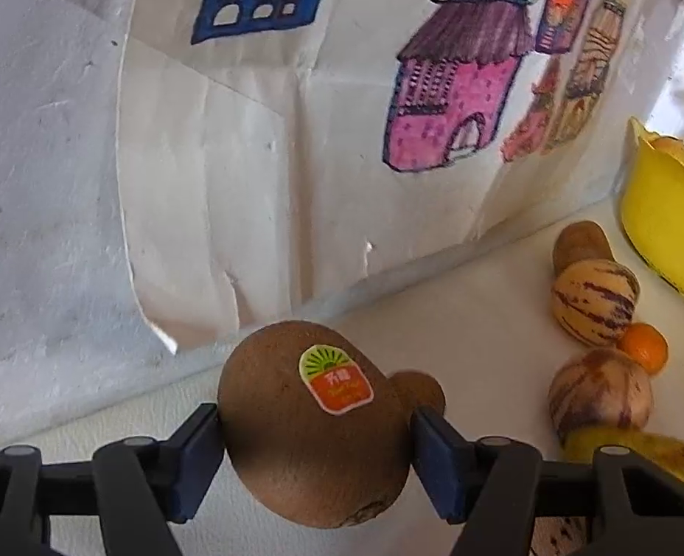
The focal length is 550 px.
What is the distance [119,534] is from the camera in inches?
2.60

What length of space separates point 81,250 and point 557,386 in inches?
7.84

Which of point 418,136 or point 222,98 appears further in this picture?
point 418,136

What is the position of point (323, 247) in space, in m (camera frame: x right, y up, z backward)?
(-0.006, 0.010, -0.174)

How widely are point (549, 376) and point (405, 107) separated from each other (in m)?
0.158

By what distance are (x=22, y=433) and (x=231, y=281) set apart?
0.083m

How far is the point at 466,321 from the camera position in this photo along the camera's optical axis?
10.73 inches

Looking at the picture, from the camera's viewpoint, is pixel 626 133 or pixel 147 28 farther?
pixel 626 133

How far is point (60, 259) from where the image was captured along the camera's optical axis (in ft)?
0.405

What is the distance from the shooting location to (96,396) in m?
0.158

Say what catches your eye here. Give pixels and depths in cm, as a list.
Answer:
- brown kiwi (312, 424): 12.8 cm

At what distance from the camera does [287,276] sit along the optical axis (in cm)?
16.2

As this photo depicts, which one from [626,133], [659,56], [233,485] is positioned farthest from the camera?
[626,133]

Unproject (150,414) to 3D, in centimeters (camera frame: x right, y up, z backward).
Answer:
(-6.2, -4.5, -16.7)

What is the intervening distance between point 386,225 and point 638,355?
0.606ft

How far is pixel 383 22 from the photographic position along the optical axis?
5.87 inches

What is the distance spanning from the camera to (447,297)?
281 mm

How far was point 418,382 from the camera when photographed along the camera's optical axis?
0.634 feet
